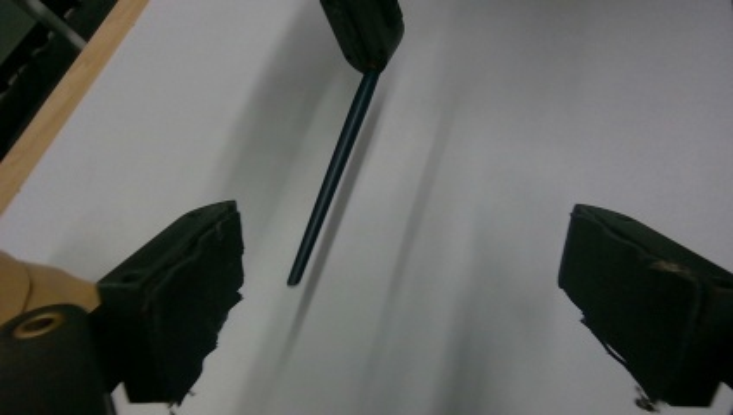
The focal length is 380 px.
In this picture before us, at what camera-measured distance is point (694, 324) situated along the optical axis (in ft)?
0.199

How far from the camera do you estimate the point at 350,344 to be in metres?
0.193

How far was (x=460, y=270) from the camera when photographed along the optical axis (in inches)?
7.65

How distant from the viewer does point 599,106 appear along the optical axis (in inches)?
8.38

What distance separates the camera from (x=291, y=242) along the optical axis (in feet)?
0.751

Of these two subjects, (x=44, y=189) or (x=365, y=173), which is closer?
(x=365, y=173)

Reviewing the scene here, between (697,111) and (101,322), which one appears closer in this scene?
(101,322)

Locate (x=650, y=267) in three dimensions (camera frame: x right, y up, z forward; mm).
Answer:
(52, -11, 68)

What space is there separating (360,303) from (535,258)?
9.2 cm

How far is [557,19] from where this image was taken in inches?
9.73

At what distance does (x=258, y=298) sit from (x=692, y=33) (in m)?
0.295

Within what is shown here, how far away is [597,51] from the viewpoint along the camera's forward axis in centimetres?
22.9

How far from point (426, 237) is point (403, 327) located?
49 mm

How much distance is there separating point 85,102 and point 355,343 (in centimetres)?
35.4

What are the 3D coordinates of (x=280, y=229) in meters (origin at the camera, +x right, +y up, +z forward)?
(-0.054, -0.013, 0.235)

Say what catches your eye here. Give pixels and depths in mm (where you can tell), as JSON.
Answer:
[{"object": "dark pencil", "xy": [334, 178]}, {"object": "white table", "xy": [536, 113], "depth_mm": 222}]

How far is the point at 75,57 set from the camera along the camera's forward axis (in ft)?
5.731
